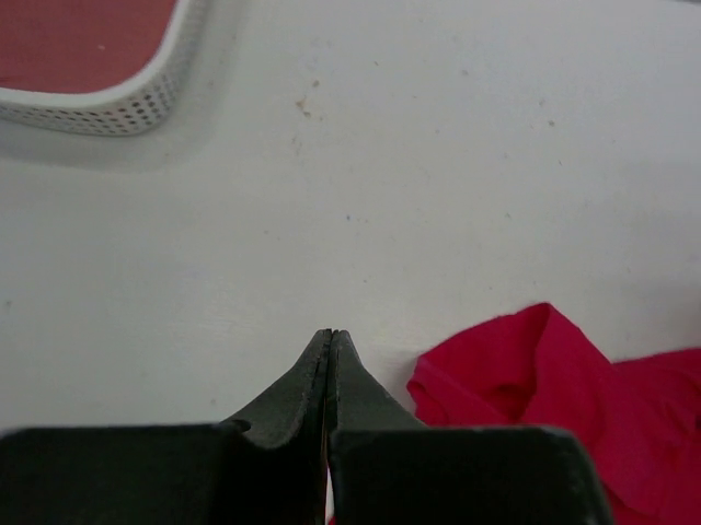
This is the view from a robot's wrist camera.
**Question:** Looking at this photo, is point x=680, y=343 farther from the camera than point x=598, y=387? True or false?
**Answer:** true

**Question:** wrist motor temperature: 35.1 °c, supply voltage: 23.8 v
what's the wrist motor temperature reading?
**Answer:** 35.1 °c

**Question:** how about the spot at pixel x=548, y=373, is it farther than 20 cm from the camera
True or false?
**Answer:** true

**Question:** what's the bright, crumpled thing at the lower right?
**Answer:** it's a piece of pinkish-red cloth.

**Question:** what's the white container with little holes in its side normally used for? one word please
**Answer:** storage

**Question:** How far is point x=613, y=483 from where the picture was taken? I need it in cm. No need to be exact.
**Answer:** 32 cm

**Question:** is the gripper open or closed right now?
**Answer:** it looks closed

